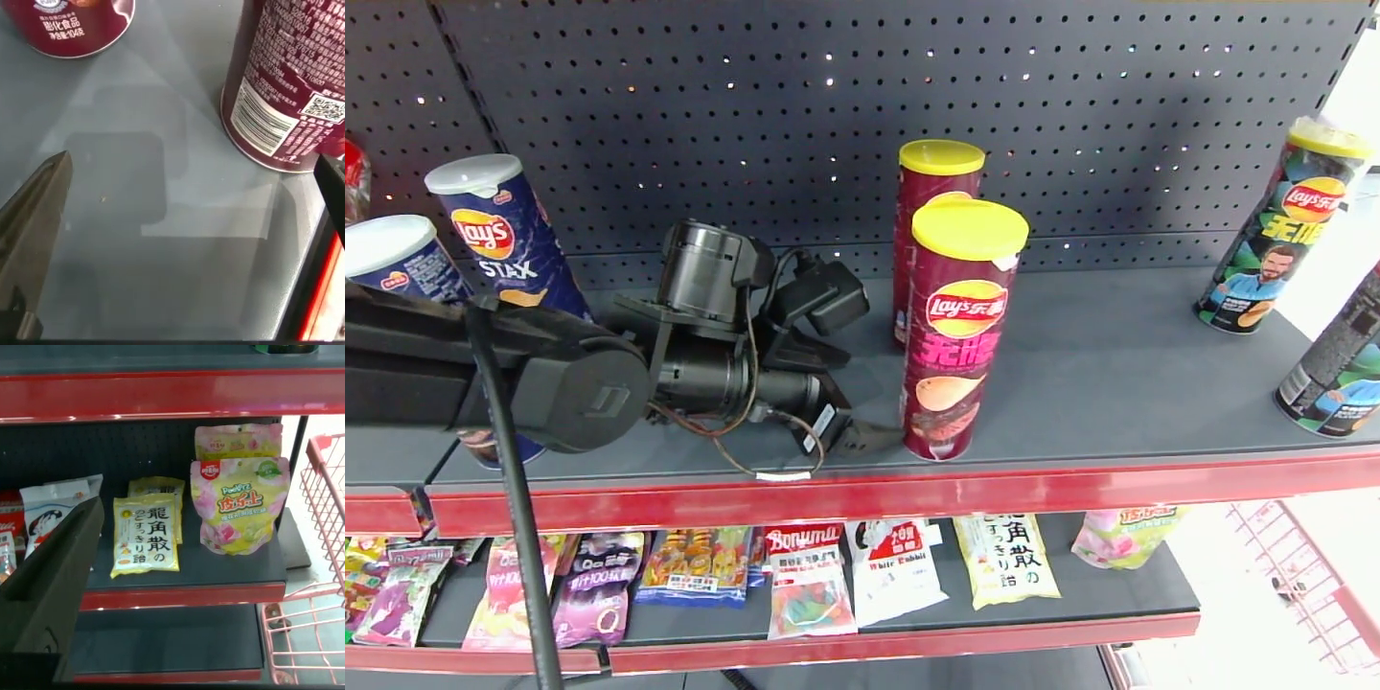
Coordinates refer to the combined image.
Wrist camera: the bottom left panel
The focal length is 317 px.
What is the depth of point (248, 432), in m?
0.575
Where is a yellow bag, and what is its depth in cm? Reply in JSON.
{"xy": [148, 533], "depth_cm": 64.4}
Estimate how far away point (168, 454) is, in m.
0.712
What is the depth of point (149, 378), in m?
0.267
